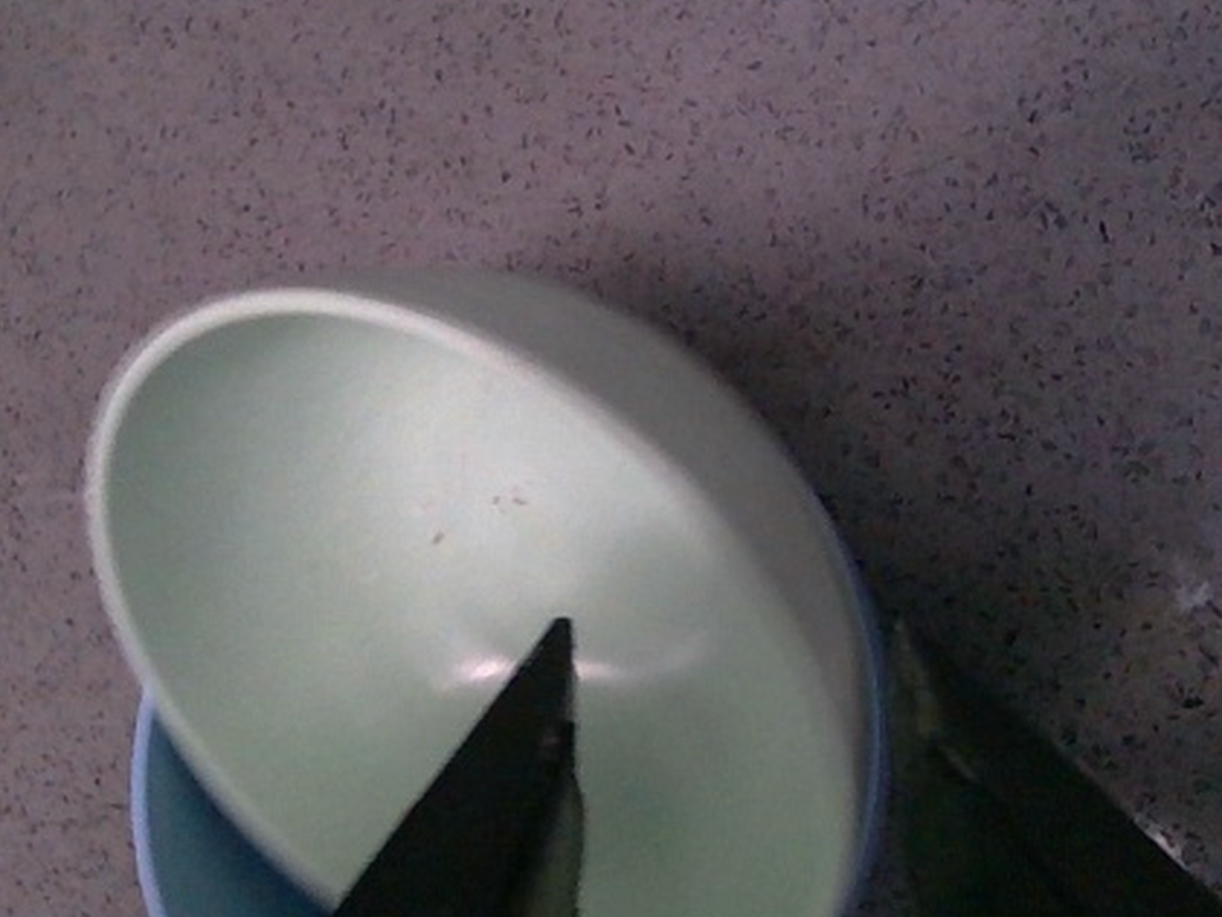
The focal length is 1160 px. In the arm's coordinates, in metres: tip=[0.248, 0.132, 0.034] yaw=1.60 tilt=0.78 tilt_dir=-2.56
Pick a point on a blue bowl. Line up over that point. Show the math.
Blue bowl: at (190, 869)
Going straight down, the gripper lands at: (967, 584)
Offset right in the picture ≈ -0.117 m
Offset up in the picture ≈ -0.050 m
Picture right, in the arm's axes = (cos(yaw), sin(yaw)) = (cos(1.60), sin(1.60)) = (-0.029, 1.000)
Picture up, in the arm's axes = (-sin(yaw), cos(yaw)) = (-1.000, -0.029)
Move = offset right * picture right + offset up * picture up = -0.117 * (-0.029, 1.000) + (-0.050) * (-1.000, -0.029) = (0.053, -0.116) m
Goal = tip + move = (0.248, 0.132) + (0.053, -0.116) = (0.301, 0.016) m
Distance to move = sqrt(0.053^2 + (-0.116)^2) = 0.128 m
Lined up to begin with (within 0.02 m)? 0.128 >= 0.02, so no
